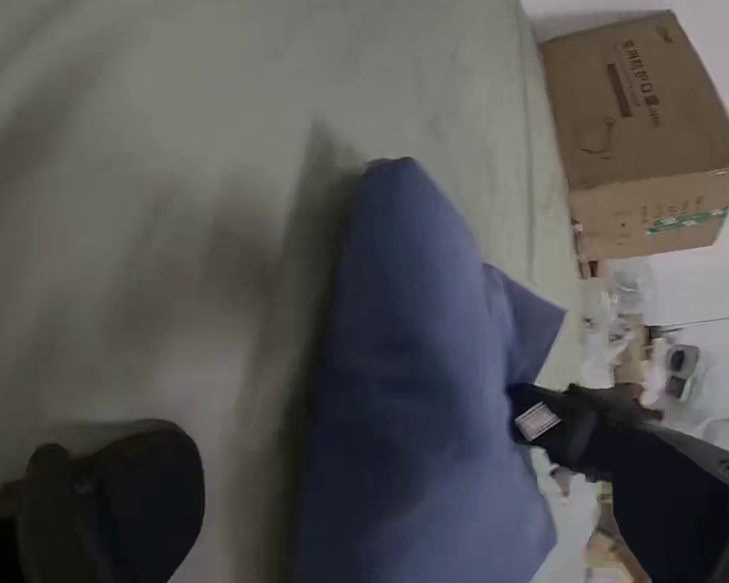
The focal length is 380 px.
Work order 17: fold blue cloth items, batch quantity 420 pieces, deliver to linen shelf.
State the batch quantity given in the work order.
420 pieces
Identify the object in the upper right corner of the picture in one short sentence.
It is a brown cardboard box with dark printing on it.
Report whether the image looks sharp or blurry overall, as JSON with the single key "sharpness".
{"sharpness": "blurry"}
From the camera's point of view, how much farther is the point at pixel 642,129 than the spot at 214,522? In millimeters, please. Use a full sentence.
Measured from the camera, the point at pixel 642,129 sits behind the spot at 214,522 by 638 millimetres.
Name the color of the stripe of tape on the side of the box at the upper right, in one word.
Green
